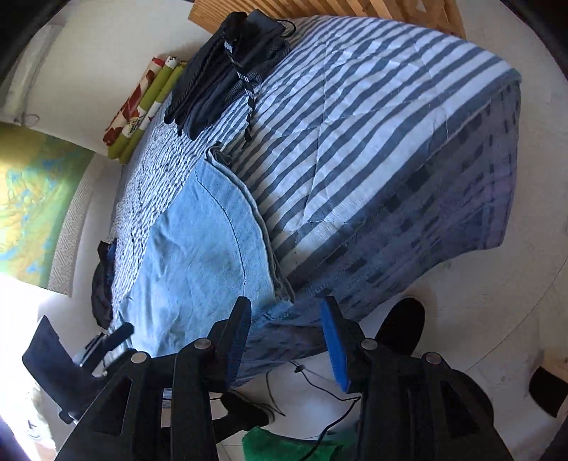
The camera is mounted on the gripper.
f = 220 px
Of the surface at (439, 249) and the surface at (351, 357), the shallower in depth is the surface at (351, 357).
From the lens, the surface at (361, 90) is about 152 mm away.
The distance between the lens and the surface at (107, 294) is 671 mm.
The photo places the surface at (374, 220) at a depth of 143 mm.
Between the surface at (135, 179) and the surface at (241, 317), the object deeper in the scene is the surface at (135, 179).
